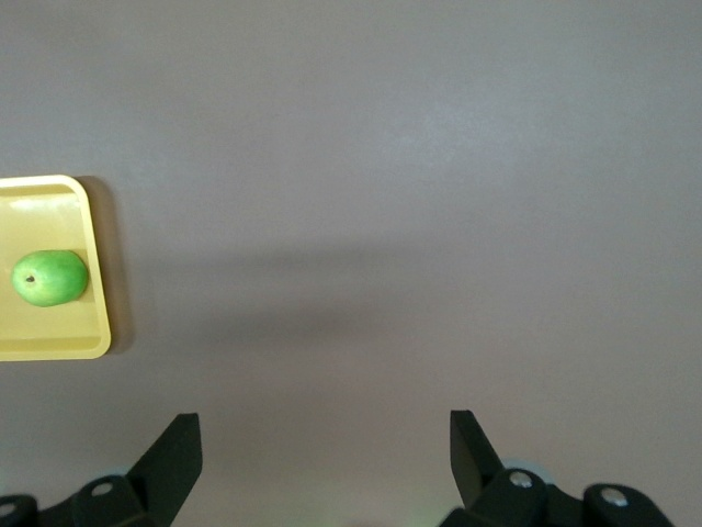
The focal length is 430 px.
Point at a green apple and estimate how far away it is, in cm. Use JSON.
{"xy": [47, 277], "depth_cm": 55.3}
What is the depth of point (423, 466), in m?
0.631
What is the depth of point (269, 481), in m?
0.661
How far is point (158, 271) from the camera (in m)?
0.610
